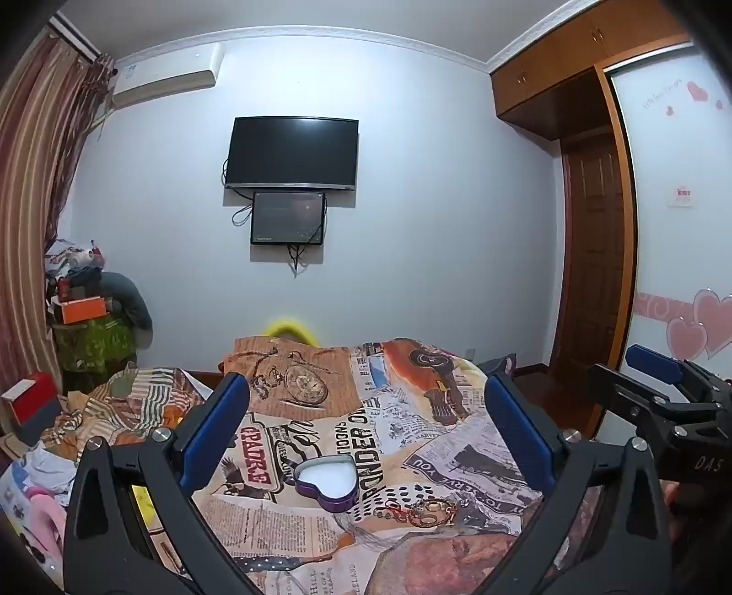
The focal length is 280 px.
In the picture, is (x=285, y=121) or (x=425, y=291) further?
(x=425, y=291)

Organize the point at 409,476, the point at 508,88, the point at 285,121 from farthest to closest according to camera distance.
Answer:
the point at 508,88, the point at 285,121, the point at 409,476

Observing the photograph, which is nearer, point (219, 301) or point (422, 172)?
point (219, 301)

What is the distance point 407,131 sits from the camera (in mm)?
1553

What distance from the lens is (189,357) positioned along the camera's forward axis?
1461 millimetres

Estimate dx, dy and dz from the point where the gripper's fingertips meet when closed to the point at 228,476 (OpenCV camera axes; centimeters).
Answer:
(-21.4, 24.7, 20.0)

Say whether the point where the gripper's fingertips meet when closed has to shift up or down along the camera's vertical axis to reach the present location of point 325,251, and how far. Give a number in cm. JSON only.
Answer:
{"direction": "up", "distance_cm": 27.9}

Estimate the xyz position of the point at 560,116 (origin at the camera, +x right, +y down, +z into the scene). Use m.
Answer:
(1.394, -1.286, 1.355)

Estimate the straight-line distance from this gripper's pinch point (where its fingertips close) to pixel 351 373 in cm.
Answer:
79.9

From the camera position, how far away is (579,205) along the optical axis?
5.454 feet

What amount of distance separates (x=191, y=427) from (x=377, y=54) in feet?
7.122

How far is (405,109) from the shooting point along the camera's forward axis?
1.524 meters

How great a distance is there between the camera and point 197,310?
144.0 centimetres

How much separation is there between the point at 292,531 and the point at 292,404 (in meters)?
0.416

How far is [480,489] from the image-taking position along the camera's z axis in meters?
0.307

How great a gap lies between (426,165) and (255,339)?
142.1 cm

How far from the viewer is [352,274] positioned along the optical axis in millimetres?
1616

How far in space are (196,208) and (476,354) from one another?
2.086 metres

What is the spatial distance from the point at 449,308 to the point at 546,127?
5.525 feet

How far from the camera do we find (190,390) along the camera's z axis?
0.874 metres

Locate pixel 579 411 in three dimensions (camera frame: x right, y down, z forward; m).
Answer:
(1.494, 0.821, 1.429)

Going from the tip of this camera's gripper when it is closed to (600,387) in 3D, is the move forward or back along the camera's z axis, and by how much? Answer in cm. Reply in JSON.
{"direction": "back", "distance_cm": 3.5}

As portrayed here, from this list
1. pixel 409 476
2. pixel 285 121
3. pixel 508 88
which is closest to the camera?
pixel 409 476

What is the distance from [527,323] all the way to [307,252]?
174.4 cm

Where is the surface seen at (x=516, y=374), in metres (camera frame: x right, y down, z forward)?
(1.248, 0.660, 2.041)

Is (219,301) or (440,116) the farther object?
(440,116)

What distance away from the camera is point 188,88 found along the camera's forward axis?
3.839 feet
